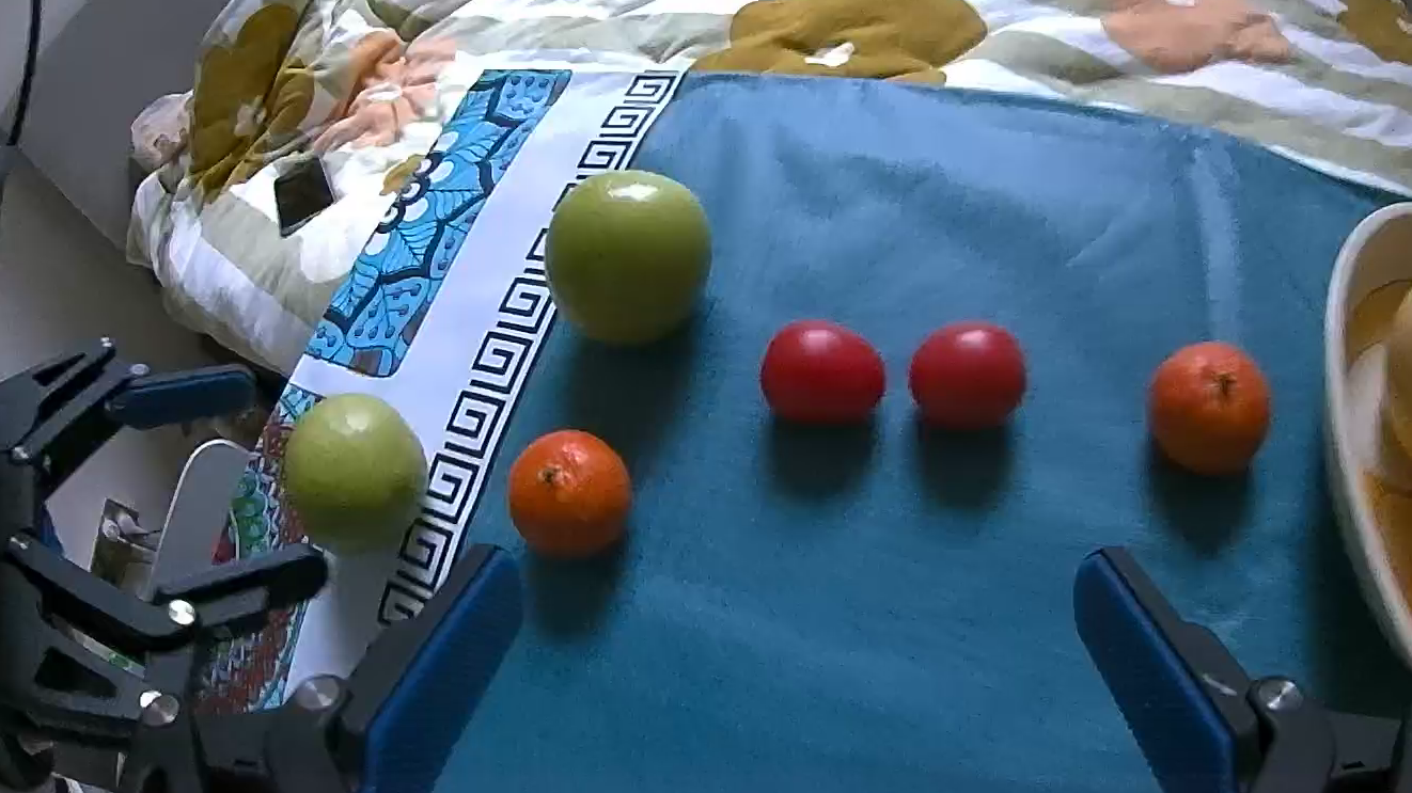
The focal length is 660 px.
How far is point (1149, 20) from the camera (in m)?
0.543
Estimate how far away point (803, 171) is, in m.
0.246
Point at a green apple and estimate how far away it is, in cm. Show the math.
Position in the image: (629, 237)
Edge pixels: (628, 170), (628, 344)
Apparent size = 344 - 170 = 174 px
Real size ≈ 5.3 cm
Distance from the camera = focal length · real size / apparent size = 660 · 5.3 / 174 = 20.1 cm
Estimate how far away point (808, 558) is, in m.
0.177
